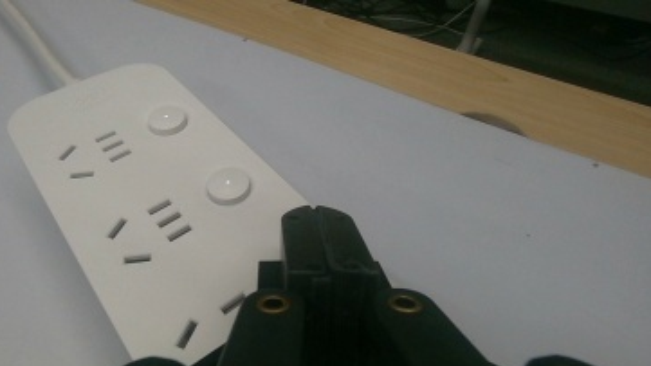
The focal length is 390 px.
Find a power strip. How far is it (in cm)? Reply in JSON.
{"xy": [168, 201], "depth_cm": 12.5}
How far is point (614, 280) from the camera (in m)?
0.145
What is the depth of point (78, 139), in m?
0.142
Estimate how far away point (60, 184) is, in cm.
12.9
